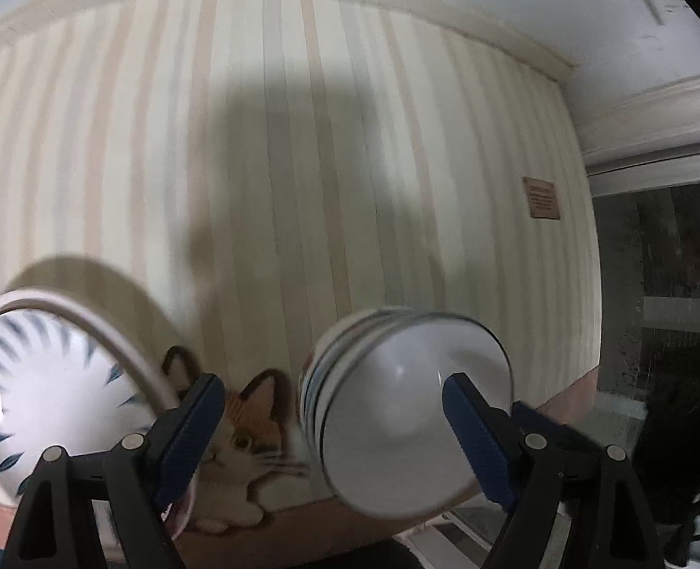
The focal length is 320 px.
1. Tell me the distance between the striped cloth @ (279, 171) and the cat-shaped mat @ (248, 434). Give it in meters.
0.187 meters
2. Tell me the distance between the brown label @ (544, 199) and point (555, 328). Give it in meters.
0.156 meters
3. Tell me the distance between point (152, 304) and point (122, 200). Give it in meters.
0.074 meters
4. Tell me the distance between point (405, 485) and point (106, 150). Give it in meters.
0.289 meters
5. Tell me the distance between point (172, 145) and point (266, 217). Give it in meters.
0.087 meters
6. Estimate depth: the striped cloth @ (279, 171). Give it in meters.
0.208 meters
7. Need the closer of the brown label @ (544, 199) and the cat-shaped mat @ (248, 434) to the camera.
The cat-shaped mat
